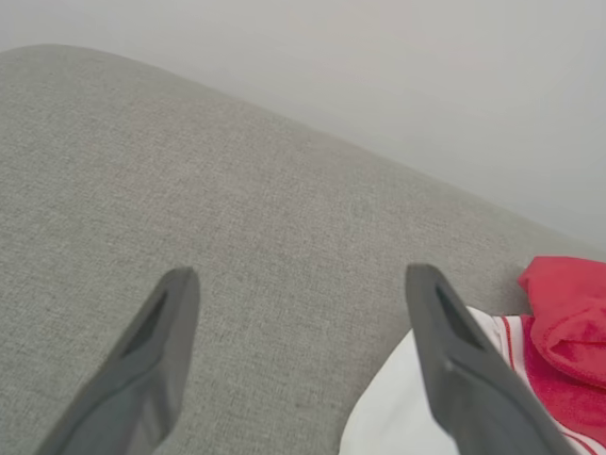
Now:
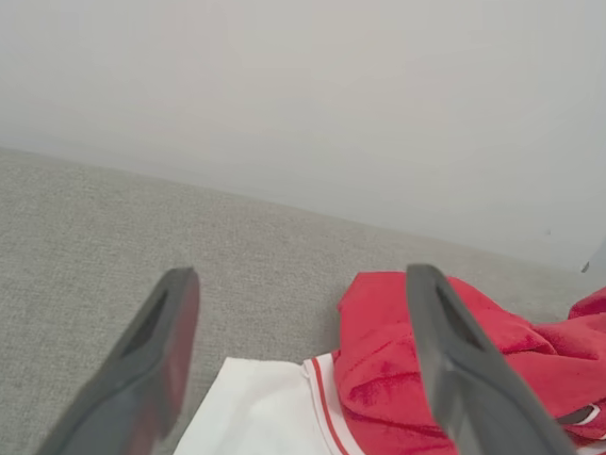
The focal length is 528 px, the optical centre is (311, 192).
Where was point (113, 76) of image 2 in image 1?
[302, 38]
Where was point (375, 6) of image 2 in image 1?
[575, 2]
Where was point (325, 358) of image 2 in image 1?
[513, 319]
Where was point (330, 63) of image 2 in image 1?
[514, 54]
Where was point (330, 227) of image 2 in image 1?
[501, 211]
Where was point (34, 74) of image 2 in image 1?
[233, 26]
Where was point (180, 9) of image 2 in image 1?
out of view
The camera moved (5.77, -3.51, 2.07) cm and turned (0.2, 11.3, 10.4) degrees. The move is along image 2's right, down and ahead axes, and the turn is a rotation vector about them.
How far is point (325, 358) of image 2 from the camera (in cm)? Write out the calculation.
In image 1: (513, 319)
Lens distortion: small
Without the rotation = (513, 319) rotated by (-0.2, -11.3, -10.4) degrees = (420, 286)
Shift in x = 420 - 325 = 95 px
Pixels from centre = 420 - 311 = 109 px
Depth = (focal length × move right - pixels from centre × move ahead) / shift = (528 × 5.77 - 109 × 2.07) / 95 = (3046.56 - 225.63) / 95 = 2820.93 / 95 = 29.7 cm
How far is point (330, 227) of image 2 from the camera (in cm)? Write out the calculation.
In image 1: (501, 211)
Lens distortion: small
Without the rotation = (501, 211) rotated by (-0.2, -11.3, -10.4) degrees = (391, 188)
Shift in x = 391 - 330 = 61 px
Pixels from centre = 391 - 311 = 80 px
Depth = (focal length × move right - pixels from centre × move ahead) / shift = (528 × 5.77 - 80 × 2.07) / 61 = (3046.56 - 165.6) / 61 = 2880.96 / 61 = 47.2 cm
